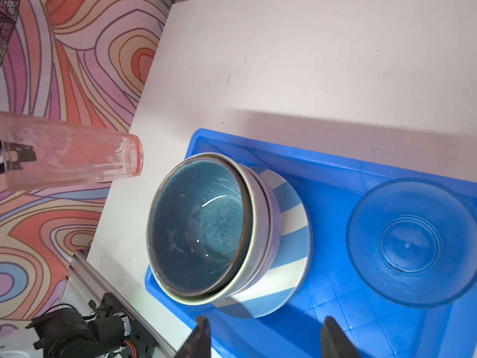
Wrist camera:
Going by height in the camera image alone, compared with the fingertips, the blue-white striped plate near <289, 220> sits higher.
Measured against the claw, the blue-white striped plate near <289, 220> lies right.
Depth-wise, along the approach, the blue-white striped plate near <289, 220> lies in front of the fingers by 21cm.
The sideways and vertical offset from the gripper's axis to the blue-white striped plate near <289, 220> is 3cm right and 8cm down.
